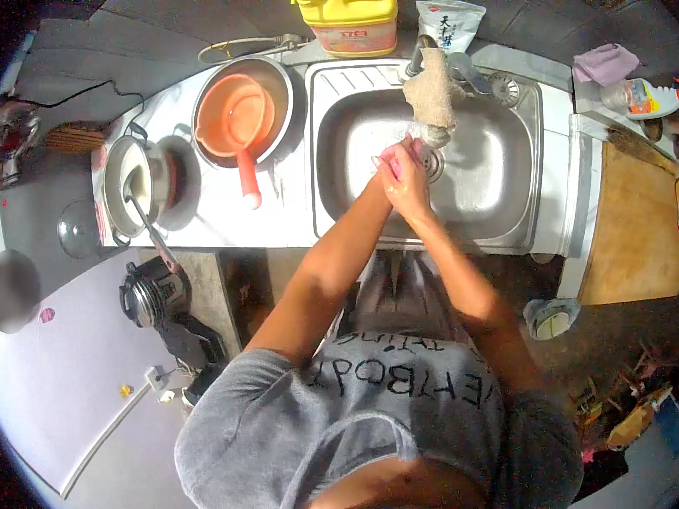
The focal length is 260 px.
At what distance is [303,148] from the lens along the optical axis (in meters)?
0.525

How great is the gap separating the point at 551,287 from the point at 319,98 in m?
0.728

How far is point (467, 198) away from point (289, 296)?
21.10 inches

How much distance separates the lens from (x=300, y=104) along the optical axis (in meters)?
0.491

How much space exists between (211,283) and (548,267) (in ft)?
3.957

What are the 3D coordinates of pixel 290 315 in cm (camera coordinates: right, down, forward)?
(-5.7, 6.9, 28.7)

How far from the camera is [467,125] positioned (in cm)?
54.8

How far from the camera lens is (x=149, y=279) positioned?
2.820ft

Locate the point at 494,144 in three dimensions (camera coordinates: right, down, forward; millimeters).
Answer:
(389, -285, 539)

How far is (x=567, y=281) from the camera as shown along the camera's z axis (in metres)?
0.488

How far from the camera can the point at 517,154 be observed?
525 millimetres

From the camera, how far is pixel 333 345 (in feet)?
0.841

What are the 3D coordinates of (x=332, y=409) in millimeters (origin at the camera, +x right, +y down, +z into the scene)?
(-8, 126, 187)

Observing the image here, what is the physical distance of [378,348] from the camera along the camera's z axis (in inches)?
9.94

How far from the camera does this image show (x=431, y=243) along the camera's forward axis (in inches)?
14.86

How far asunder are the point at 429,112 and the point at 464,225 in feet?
1.506
